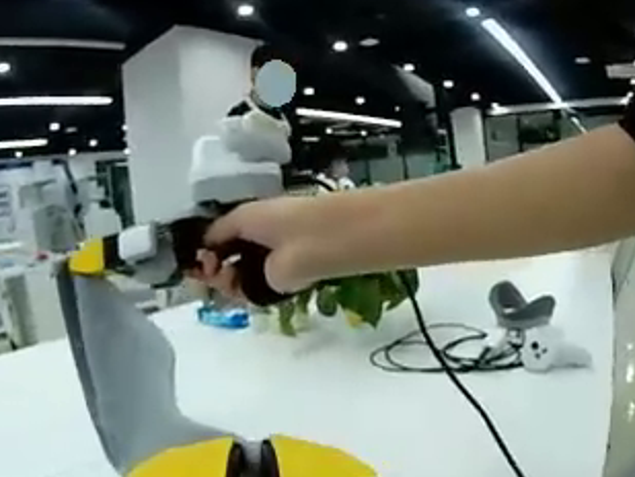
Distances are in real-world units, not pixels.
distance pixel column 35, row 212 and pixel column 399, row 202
Roughly 3.74m.
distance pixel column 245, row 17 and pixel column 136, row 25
Roughly 1.03m.
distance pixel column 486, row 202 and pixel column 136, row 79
Roughly 4.41m.
